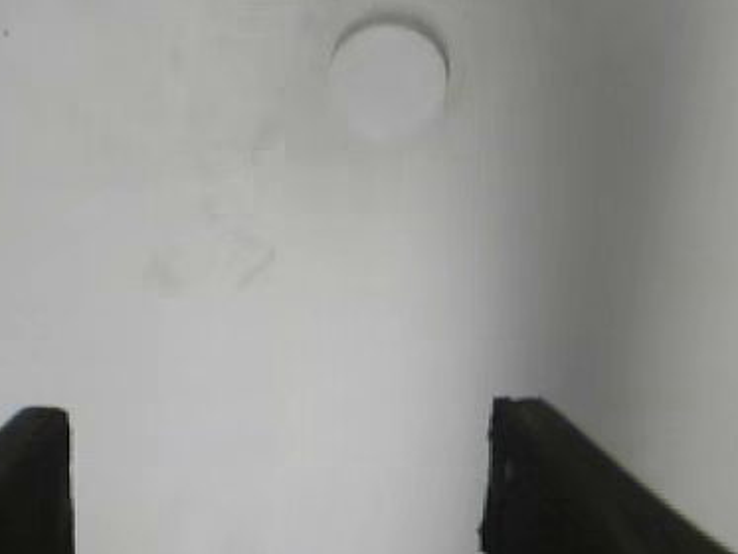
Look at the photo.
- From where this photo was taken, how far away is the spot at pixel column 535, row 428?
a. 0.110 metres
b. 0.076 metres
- a
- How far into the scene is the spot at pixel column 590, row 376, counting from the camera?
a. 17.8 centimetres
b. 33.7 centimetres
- b
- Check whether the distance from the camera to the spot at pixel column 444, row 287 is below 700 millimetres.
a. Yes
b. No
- a
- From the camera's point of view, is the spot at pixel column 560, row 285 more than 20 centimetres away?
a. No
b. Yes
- b
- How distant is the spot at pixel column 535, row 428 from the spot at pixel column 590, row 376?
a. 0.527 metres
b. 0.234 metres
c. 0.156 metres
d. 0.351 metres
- b
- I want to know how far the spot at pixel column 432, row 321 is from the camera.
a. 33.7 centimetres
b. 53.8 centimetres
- a
